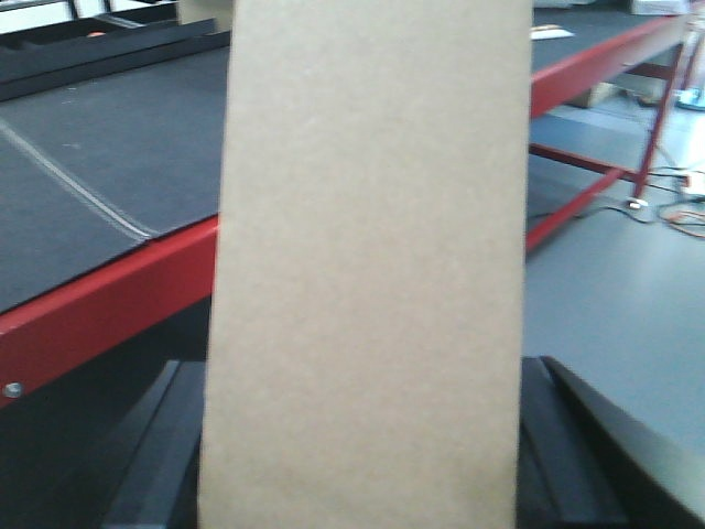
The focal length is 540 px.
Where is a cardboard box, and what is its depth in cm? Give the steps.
Location: (375, 222)
Opposite edges: (216, 259), (524, 270)
Apparent span = √((524 - 216)² + (270 - 259)²) = 308 px
True span ≈ 4.8 cm
Depth = focal length × true span / apparent span = 540 × 4.8 / 308 = 8.4 cm
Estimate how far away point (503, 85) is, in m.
0.088
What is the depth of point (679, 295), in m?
1.786
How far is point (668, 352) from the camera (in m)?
1.577
